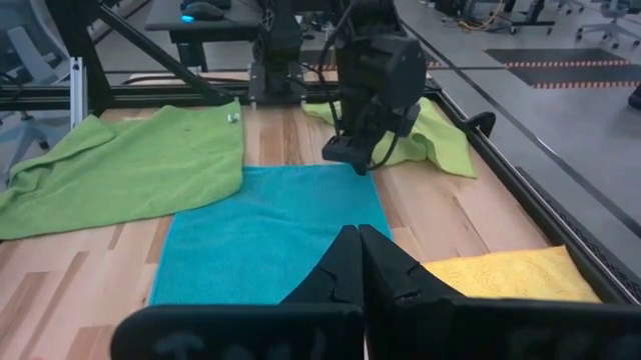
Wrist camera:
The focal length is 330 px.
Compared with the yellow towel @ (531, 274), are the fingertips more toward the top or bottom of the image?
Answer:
top
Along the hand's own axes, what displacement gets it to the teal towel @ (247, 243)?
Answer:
0.107 metres left, 0.167 metres down and 0.271 metres forward
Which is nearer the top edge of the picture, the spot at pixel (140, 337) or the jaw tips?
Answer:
the jaw tips
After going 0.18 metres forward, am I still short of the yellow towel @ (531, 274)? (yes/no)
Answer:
yes
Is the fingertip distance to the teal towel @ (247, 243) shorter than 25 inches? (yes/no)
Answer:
yes
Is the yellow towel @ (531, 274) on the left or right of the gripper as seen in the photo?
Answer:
right
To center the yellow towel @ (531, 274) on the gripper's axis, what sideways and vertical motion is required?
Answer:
0.252 metres right and 0.194 metres down
